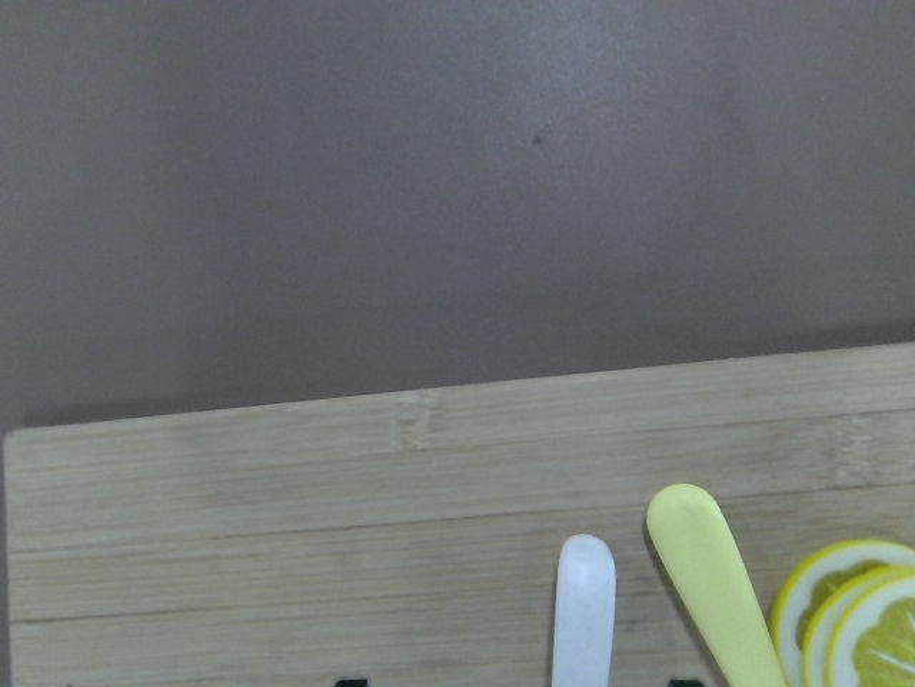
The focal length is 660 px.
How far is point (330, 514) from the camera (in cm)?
21.3
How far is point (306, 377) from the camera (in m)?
0.235
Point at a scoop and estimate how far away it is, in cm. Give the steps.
Location: (688, 525)
Edges: (685, 604), (748, 576)
Span in pixels = √((748 - 685)² + (604 - 576)²) = 69 px
Physical span ≈ 2.0 cm
Depth = focal length × physical span / span in pixels = 660 × 2.0 / 69 = 19.1 cm
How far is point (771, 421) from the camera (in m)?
0.204
